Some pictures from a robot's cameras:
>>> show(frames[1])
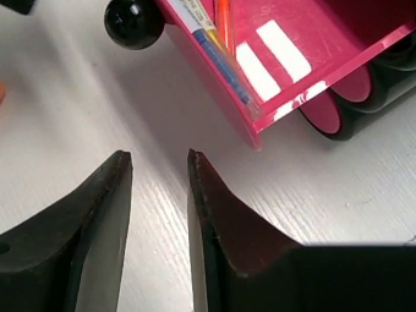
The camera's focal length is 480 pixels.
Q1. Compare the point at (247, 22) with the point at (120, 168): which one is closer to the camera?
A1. The point at (120, 168)

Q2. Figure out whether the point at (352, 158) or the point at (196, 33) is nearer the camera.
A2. The point at (196, 33)

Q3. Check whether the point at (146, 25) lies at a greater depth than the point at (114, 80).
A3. No

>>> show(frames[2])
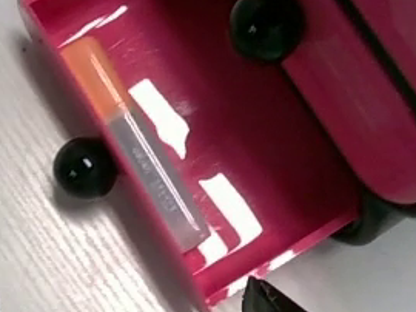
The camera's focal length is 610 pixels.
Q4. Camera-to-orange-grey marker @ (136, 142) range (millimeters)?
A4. About 295 millimetres

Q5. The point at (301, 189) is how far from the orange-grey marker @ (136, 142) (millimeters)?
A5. About 89 millimetres

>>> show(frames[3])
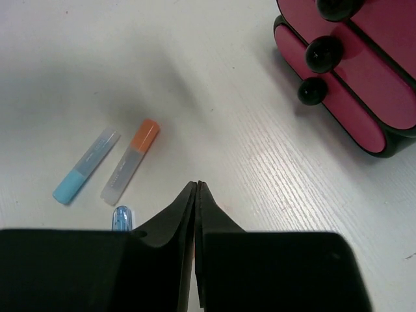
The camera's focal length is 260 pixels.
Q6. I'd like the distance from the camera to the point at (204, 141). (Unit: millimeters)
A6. About 323 millimetres

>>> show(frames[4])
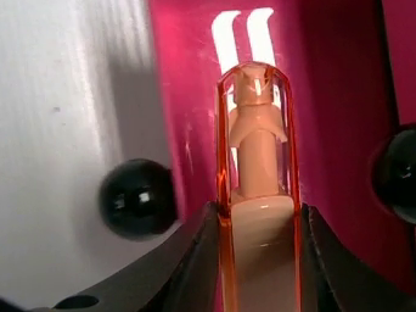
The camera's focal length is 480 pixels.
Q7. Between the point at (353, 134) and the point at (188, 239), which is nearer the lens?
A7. The point at (188, 239)

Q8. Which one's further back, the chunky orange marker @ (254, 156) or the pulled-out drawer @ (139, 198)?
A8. The pulled-out drawer

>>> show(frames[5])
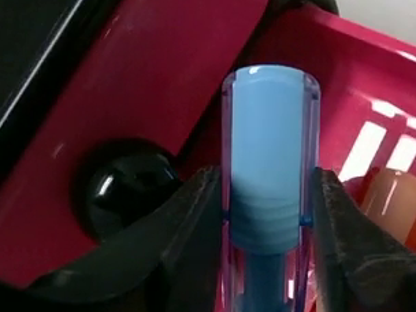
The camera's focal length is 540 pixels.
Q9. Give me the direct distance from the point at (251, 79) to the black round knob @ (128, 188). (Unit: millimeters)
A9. About 42 millimetres

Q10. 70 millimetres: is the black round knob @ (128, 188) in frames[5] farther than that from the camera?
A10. Yes

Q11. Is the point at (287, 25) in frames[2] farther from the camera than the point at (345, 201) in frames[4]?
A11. Yes

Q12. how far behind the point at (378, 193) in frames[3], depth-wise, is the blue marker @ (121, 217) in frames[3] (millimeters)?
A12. About 46 millimetres

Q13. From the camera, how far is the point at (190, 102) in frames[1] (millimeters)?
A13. About 373 millimetres

